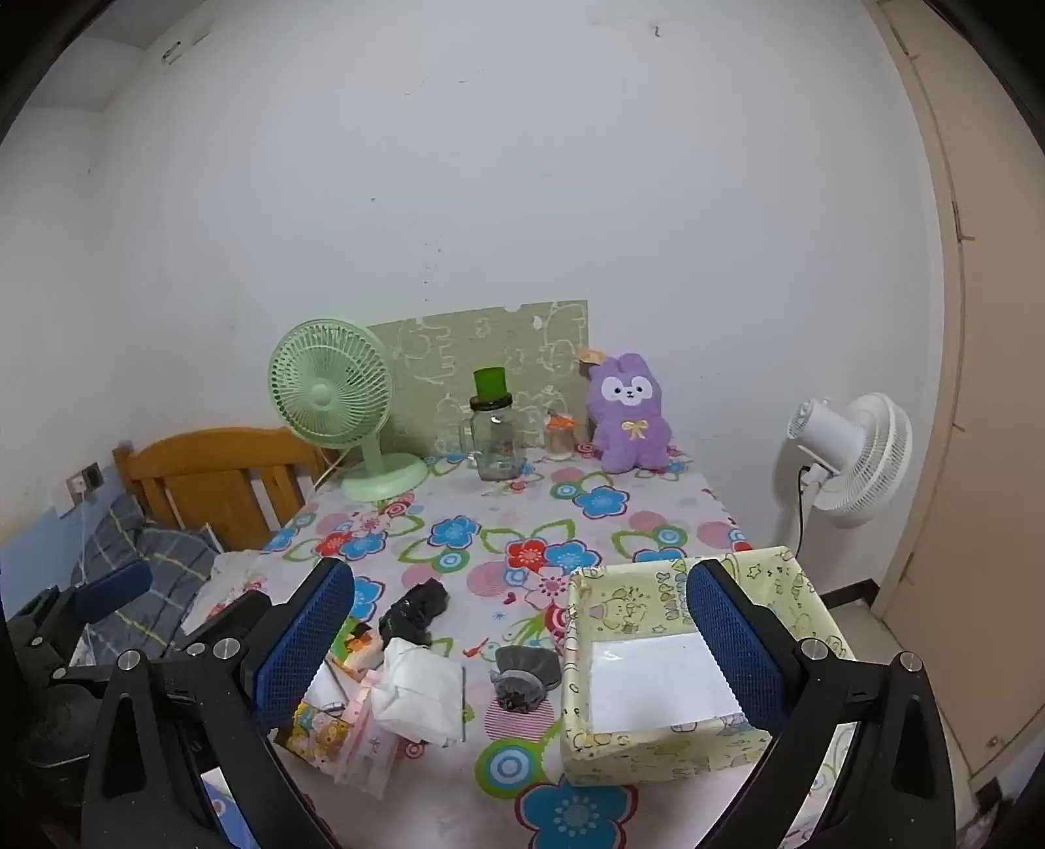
Would pushing the white fan near 861,446 to the left, as seen from the camera, move it toward the purple plush near 633,434? Yes.
Should someone behind the camera, looking the same way, grab the white fan near 861,446 with their right or left hand to avoid reaching across their body? Right.
